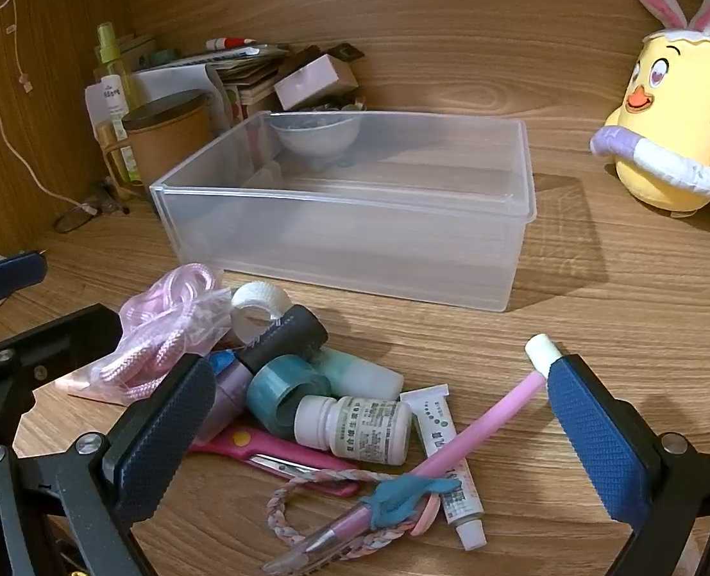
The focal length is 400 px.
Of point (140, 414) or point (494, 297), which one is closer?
point (140, 414)

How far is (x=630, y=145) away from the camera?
0.250 meters

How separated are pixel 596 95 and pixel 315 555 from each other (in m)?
0.486

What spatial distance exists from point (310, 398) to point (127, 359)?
0.297ft

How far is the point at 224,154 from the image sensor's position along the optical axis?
12.91 inches

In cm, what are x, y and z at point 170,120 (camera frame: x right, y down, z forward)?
(-16.9, -14.6, 30.8)

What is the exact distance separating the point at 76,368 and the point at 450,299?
0.680 ft

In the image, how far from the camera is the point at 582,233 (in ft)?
0.947

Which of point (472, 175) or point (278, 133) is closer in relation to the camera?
point (472, 175)

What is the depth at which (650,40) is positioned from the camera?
0.234 metres

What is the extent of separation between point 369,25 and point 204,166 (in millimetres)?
258

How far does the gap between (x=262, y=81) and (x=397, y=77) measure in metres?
0.158

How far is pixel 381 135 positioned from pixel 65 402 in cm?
34.2

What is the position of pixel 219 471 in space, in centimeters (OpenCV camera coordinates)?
(-6.9, 9.4, 17.9)

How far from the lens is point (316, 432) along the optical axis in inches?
6.64

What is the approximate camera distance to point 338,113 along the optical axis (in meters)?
0.341

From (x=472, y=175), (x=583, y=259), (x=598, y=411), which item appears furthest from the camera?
(x=472, y=175)

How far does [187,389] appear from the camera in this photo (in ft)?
0.311

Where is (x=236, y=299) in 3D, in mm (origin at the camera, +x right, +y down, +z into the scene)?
(-68, 7, 220)

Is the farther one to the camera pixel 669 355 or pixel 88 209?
pixel 88 209

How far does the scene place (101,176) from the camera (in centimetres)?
48.2

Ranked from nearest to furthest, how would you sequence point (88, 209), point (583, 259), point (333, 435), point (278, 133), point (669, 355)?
point (333, 435), point (669, 355), point (583, 259), point (278, 133), point (88, 209)

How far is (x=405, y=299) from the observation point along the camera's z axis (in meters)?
0.261
